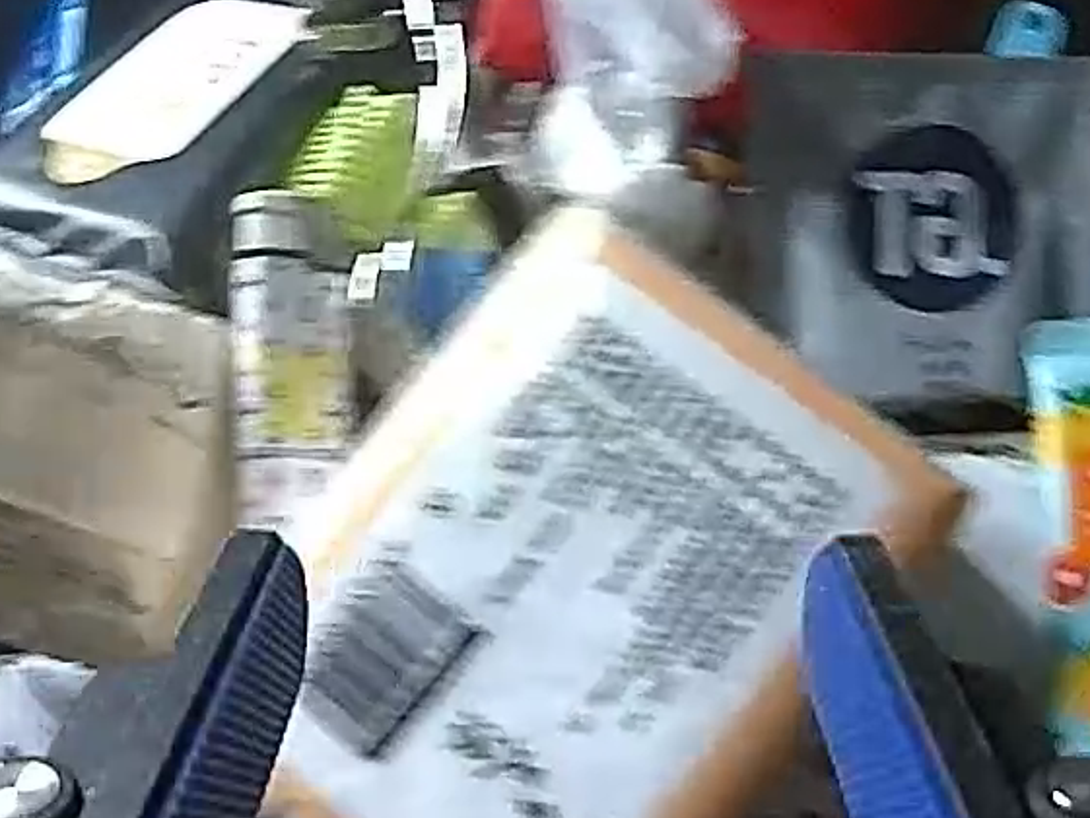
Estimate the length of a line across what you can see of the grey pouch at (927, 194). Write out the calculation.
Real size: about 6.7 cm
Edge pixels: (923, 408), (930, 55)
Size in the image = sqrt((930 - 923)^2 + (408 - 55)^2) = 353 px
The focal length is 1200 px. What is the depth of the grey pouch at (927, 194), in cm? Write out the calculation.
Depth = focal length * real size / size in the image = 1200 * 6.7 / 353 = 22.8 cm
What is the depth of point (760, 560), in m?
0.170
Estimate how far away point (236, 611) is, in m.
0.099
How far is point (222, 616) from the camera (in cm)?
9.8
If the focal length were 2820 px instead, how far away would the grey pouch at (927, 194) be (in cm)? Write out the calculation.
Depth = focal length * real size / size in the image = 2820 * 6.7 / 353 = 53.5 cm
